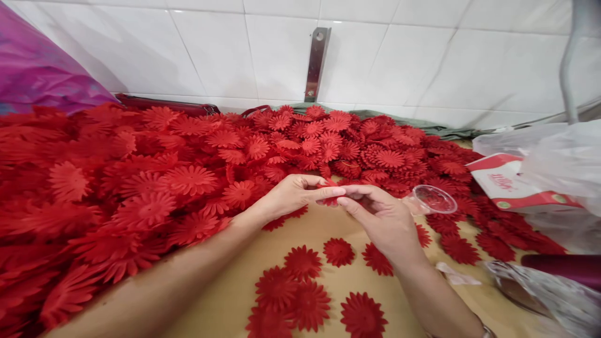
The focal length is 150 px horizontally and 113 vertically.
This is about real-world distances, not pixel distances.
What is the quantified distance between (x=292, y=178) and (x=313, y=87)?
370mm

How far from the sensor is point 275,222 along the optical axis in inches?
10.47

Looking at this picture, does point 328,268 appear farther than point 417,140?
No

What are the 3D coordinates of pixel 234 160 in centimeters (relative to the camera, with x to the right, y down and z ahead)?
(-11.9, -2.5, 26.8)

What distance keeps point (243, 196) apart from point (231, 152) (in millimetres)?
116

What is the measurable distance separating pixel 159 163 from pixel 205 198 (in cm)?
9.6

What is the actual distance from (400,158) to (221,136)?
0.39m

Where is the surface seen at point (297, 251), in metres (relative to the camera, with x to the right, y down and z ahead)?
(-0.003, 0.176, 0.241)

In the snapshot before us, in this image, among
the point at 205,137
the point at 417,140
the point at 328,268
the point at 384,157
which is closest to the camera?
the point at 328,268

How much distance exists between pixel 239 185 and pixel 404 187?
33.8 centimetres

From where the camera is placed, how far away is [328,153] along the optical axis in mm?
330

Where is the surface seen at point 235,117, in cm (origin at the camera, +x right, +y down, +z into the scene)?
(-19.0, -21.1, 43.8)

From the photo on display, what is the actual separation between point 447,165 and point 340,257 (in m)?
0.36

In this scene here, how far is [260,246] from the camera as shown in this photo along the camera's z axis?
0.24 metres

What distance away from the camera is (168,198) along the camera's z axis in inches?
7.57

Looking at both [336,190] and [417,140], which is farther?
[417,140]

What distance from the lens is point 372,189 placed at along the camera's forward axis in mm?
203

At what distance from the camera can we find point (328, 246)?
0.24m

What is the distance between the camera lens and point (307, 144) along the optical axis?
33.7 centimetres

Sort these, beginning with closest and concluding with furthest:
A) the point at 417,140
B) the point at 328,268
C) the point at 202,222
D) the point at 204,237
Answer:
the point at 204,237
the point at 202,222
the point at 328,268
the point at 417,140

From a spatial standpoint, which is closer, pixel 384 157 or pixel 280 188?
pixel 280 188

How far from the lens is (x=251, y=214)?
0.20 meters

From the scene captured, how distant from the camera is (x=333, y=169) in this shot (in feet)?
1.19
